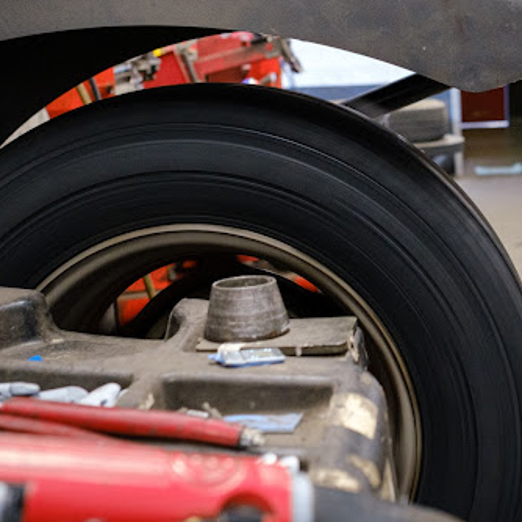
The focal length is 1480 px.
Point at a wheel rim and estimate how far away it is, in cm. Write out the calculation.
Pixel: (280, 255)
Opposite edges: (114, 236), (418, 405)
Size in pixels = √((418 - 114)² + (405 - 236)²) = 348 px
Real size ≈ 50.8 cm
Distance = focal length · real size / size in pixels = 1480 · 50.8 / 348 = 216.0 cm
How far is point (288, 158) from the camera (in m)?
2.144
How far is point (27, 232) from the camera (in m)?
2.167
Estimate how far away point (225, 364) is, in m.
1.971
